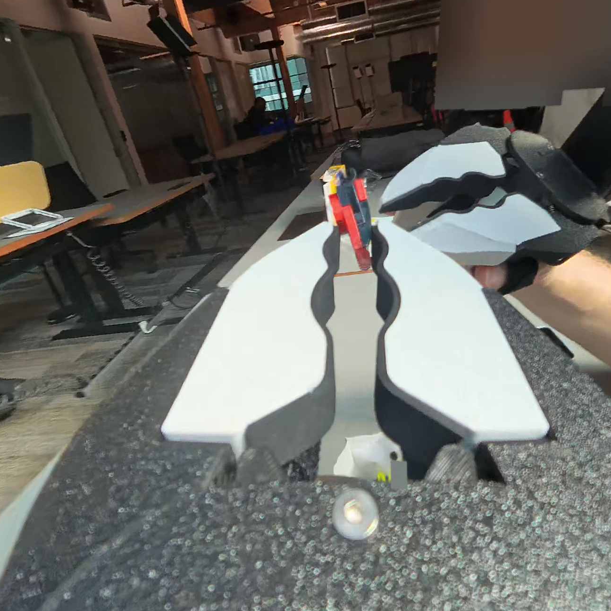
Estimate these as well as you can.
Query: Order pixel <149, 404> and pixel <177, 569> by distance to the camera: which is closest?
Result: pixel <177, 569>
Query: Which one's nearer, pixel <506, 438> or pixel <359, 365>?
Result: pixel <506, 438>
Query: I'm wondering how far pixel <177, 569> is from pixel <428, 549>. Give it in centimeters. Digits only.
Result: 3.0
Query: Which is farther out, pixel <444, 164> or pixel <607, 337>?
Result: pixel <607, 337>
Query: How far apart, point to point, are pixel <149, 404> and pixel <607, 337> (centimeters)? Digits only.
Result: 37.3
